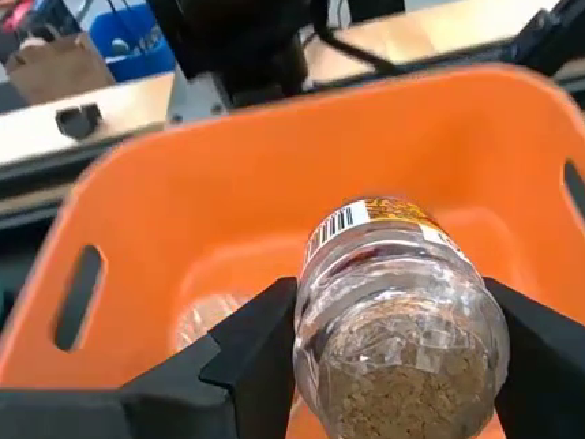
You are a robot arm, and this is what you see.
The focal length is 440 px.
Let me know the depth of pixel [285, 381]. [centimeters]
approximately 8.7cm

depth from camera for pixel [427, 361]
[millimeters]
approximately 70mm

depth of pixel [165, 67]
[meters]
approximately 2.139m

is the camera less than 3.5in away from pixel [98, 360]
no

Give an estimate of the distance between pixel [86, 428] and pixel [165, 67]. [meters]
approximately 2.292m

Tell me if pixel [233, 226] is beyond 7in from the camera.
yes

